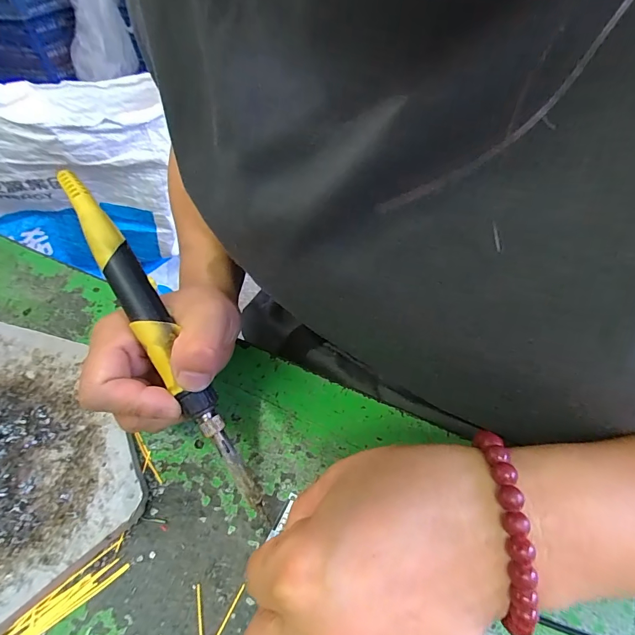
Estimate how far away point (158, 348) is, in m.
0.192
